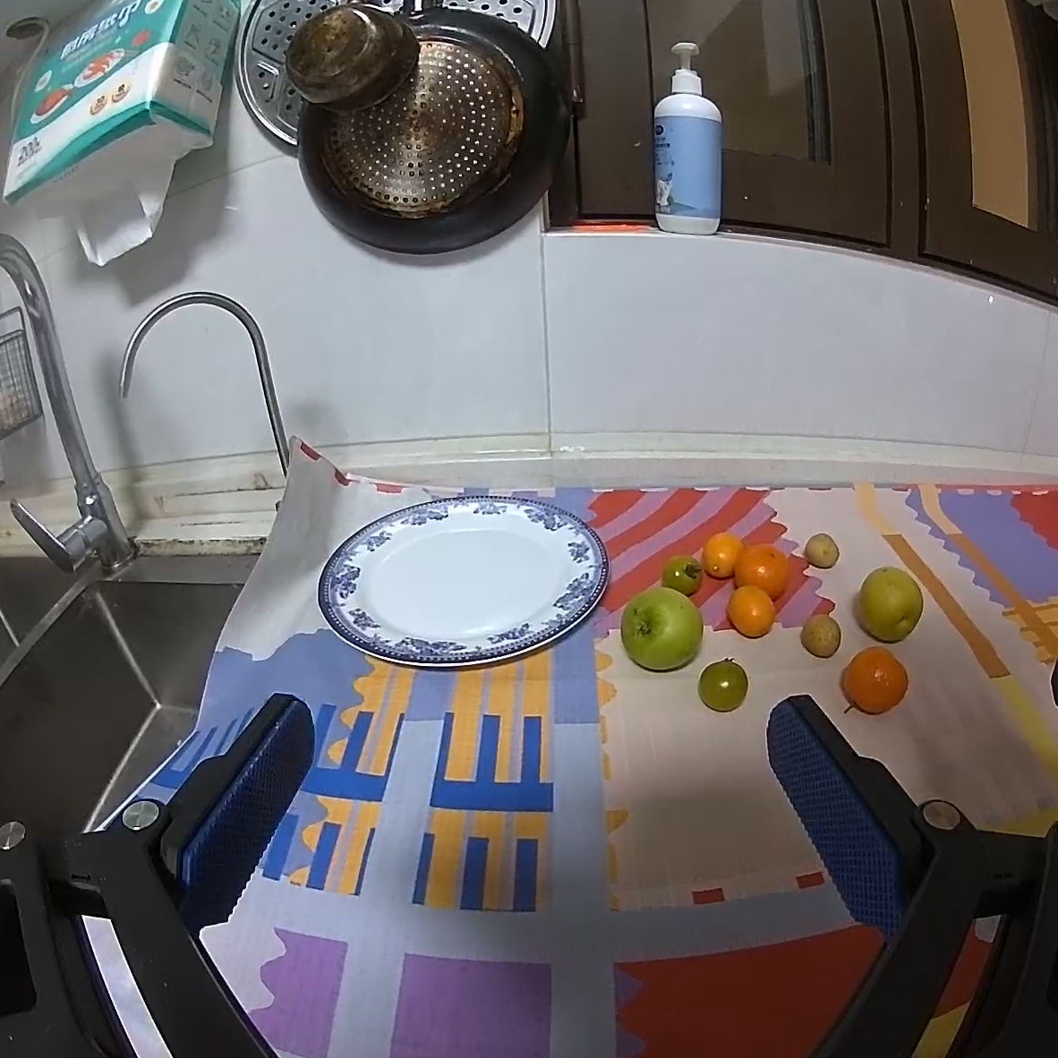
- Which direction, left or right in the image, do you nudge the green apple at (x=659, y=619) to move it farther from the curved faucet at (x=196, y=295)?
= right
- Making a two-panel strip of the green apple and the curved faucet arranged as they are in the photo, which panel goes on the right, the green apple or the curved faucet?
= the green apple
